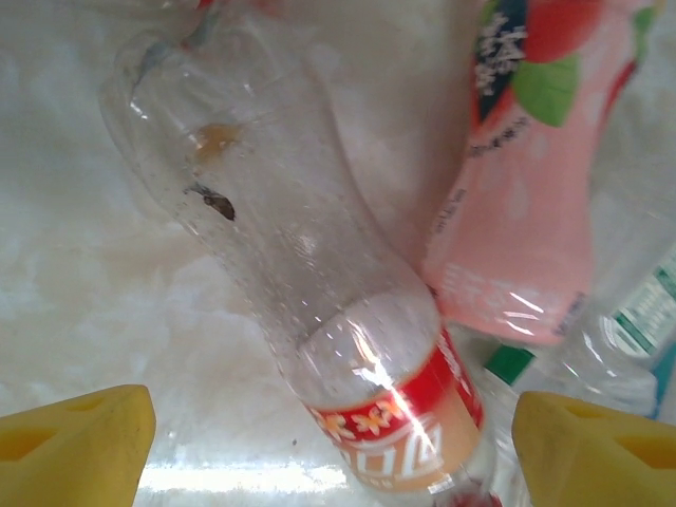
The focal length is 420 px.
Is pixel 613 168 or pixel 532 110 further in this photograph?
pixel 613 168

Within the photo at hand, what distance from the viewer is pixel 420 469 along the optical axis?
14.1 cm

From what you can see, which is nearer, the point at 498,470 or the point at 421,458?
the point at 421,458

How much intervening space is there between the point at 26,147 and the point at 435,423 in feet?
0.53

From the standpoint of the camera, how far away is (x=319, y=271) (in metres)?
0.13

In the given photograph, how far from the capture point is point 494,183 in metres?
0.15

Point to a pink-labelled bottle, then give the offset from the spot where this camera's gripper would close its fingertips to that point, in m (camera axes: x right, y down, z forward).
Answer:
(518,211), offset (0.065, -0.050, 0.053)

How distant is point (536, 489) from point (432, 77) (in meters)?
0.17

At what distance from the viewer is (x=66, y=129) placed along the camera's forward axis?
0.453 feet

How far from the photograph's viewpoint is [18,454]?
0.233 feet

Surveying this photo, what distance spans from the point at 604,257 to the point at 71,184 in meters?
0.22

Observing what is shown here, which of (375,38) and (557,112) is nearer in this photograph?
(557,112)

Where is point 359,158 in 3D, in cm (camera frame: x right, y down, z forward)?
(1.2, -4.3, 18.1)

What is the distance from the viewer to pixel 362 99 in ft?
0.58

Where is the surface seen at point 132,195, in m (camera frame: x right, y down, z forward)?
(-0.071, -0.022, 0.149)

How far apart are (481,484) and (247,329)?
0.14 meters

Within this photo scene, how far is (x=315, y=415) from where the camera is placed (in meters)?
0.14

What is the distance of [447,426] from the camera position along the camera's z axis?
5.48 inches

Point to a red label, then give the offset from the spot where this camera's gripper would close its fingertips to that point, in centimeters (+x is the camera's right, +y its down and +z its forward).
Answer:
(428, 389), offset (3.1, 0.8, 4.0)
